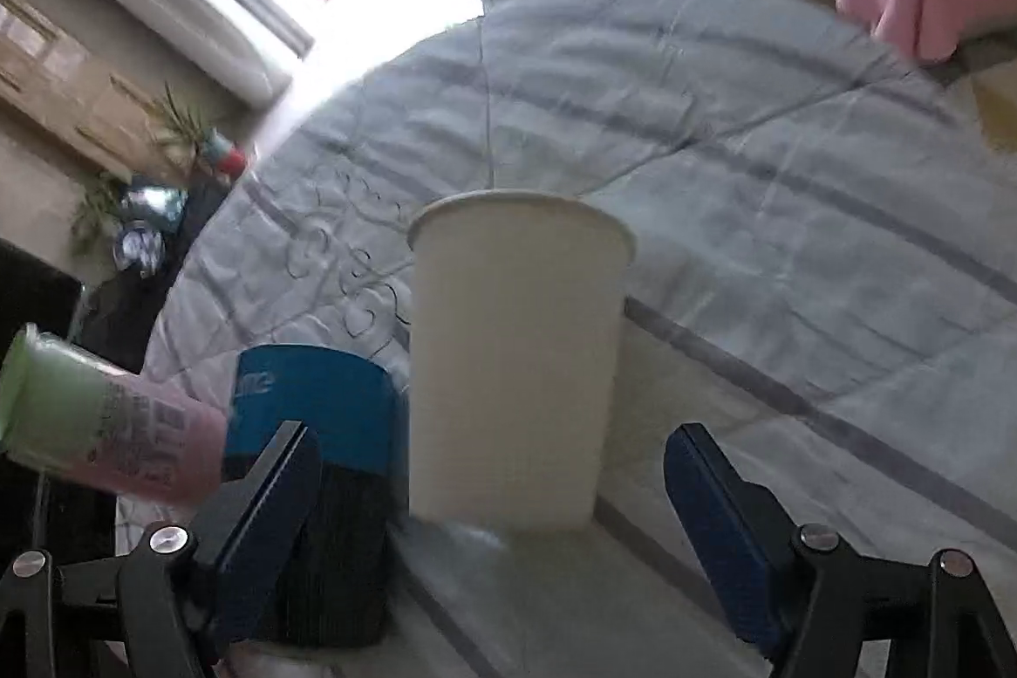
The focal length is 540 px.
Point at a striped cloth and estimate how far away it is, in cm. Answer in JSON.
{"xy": [850, 294], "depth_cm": 13.8}
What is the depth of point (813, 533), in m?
0.068
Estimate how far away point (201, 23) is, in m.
2.002
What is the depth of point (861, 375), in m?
0.127
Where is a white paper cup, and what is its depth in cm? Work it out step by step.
Location: (522, 274)
Endpoints: (489, 526), (527, 192)
Apparent size = sqrt((527 - 489)**2 + (526 - 192)**2) = 336 px
Physical size ~ 8.9 cm
Distance = focal length * physical size / apparent size = 540 * 8.9 / 336 = 14.3 cm
